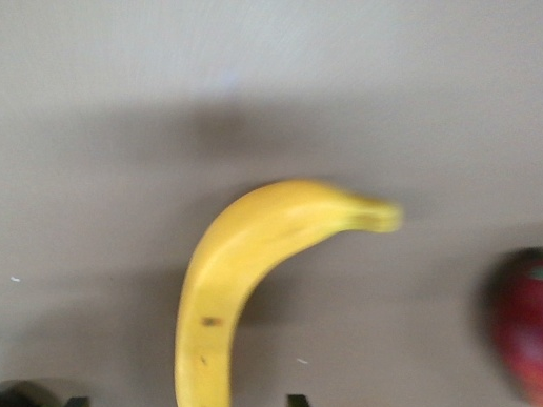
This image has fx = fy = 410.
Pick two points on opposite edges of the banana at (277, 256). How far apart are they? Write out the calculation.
Physical span ≈ 14.4 cm
Endpoints: (175, 376), (336, 188)
Span in pixels = √((336 − 175)² + (376 − 188)²) = 248 px
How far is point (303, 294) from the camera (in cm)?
25.6
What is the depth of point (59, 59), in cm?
20.5
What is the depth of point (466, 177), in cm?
22.3
